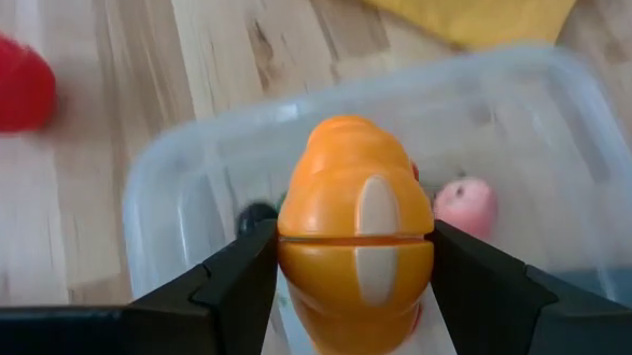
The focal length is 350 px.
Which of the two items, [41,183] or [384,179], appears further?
[41,183]

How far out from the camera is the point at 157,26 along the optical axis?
0.235 m

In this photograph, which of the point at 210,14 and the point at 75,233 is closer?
the point at 75,233

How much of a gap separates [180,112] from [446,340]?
0.664ft

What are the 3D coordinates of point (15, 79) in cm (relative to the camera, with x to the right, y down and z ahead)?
(-15.6, -5.1, 18.4)

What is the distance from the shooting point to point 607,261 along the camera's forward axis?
0.618 ft

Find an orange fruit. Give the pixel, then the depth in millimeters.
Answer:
[355, 254], 83 millimeters

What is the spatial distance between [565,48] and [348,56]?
5.63 inches

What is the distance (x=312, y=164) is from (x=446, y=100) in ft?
0.487

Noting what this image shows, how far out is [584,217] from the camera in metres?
0.195

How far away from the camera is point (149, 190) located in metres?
0.119

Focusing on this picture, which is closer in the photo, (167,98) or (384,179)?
(384,179)

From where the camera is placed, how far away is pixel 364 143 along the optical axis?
9.8 centimetres

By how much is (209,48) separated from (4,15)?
142mm

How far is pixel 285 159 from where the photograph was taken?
8.22 inches

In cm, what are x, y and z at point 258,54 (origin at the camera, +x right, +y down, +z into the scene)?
(-3.7, -8.0, 22.7)

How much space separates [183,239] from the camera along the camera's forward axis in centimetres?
19.9

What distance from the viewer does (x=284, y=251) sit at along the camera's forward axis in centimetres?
9.2
